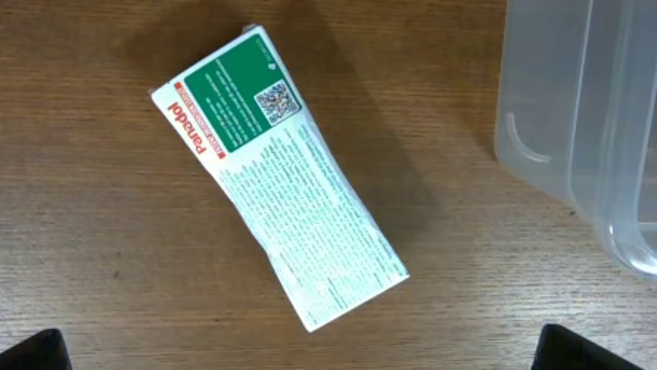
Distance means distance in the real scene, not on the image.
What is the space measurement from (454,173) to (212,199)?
0.376ft

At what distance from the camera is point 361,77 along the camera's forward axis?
21.6 cm

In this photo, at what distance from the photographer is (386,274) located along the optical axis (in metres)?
0.20

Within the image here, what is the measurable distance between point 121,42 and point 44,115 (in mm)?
48

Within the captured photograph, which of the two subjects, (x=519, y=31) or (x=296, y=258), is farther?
(x=519, y=31)

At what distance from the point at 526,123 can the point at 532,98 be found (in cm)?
1.2

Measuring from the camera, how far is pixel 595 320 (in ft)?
0.84

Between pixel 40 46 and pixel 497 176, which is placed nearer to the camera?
pixel 40 46

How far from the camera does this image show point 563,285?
0.820 feet

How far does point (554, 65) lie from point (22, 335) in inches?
11.18

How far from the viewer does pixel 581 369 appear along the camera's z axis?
8.2cm

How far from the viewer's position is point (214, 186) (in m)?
0.22

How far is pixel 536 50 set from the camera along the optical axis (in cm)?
22.2

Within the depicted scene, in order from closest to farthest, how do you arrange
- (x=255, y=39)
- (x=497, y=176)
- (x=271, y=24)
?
(x=255, y=39), (x=271, y=24), (x=497, y=176)

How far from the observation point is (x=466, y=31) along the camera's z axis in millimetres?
216

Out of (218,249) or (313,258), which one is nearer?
(313,258)

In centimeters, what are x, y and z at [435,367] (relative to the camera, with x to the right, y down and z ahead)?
(5.6, 9.6, 25.3)

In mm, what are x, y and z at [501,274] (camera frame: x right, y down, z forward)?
(87, 45, 245)

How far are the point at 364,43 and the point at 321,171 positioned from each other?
64mm

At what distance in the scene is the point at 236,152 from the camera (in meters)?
0.19

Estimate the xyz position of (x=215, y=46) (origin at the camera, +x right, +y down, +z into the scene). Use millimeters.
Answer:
(-49, -60, 206)

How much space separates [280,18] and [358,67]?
40mm

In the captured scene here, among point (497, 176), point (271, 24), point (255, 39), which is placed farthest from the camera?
point (497, 176)
